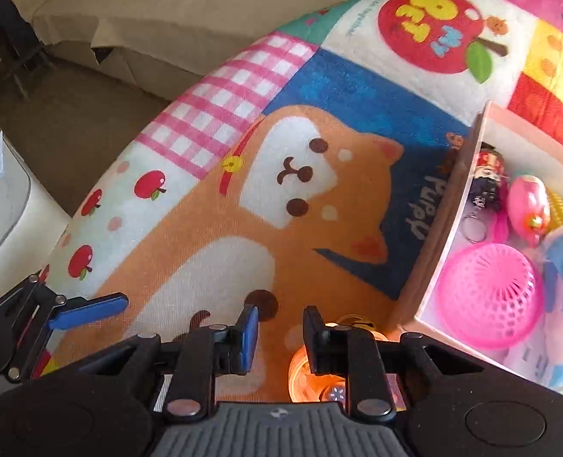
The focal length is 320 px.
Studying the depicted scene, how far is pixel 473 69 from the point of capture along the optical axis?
256 mm

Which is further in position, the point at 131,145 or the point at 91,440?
the point at 131,145

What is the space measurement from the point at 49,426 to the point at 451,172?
0.301 metres

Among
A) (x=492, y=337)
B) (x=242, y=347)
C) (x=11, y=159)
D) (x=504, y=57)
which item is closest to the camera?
(x=242, y=347)

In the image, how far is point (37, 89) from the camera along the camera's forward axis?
1339 mm

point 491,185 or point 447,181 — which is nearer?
point 491,185

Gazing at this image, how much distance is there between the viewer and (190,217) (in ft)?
0.814

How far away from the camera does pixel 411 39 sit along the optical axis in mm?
274

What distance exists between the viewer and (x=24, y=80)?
1.310 meters

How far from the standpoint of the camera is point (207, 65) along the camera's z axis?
71.5 centimetres

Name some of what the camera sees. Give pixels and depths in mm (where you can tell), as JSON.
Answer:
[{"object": "pink mesh ball", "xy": [491, 294]}, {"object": "pink box", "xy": [434, 255]}, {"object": "pink toy", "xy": [527, 203], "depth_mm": 183}]

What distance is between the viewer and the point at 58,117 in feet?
3.860

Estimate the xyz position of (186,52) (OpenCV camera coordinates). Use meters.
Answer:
(-0.241, -0.454, 0.715)

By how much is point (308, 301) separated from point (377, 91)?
21.2 centimetres

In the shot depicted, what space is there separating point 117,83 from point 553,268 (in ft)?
5.040

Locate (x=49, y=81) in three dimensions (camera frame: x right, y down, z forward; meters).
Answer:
(-1.322, -0.853, 1.351)

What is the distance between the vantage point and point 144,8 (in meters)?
0.716

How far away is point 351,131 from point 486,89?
15.4cm
